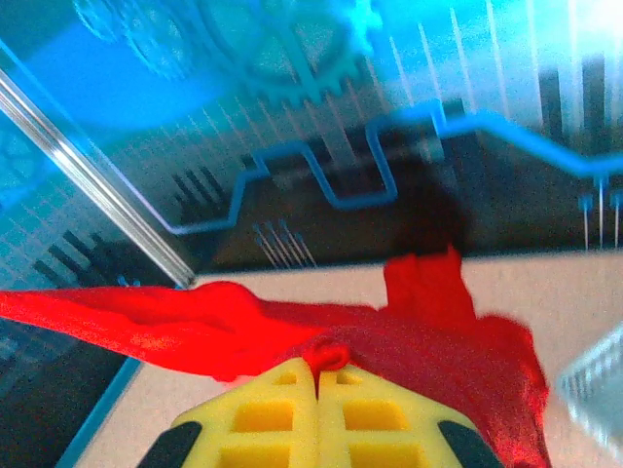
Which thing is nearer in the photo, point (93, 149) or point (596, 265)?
point (596, 265)

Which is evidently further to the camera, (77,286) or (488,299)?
(77,286)

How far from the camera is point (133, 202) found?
0.919 meters

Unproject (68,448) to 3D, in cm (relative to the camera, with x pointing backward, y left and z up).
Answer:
(-78.9, 51.1, -44.1)

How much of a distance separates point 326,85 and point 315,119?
0.198 feet

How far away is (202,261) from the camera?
1017 millimetres

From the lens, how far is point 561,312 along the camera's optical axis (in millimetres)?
533

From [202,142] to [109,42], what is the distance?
0.211m

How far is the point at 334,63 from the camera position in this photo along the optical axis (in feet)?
1.702

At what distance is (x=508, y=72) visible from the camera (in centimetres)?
45.5

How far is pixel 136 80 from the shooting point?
2.130 ft

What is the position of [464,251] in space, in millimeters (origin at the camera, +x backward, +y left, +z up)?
(-683, -273, -24)

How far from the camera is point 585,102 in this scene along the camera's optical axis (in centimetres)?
45.1

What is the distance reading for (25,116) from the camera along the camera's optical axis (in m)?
0.771

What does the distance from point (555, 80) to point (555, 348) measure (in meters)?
0.340

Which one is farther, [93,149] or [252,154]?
[93,149]

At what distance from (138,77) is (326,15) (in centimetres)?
35.5
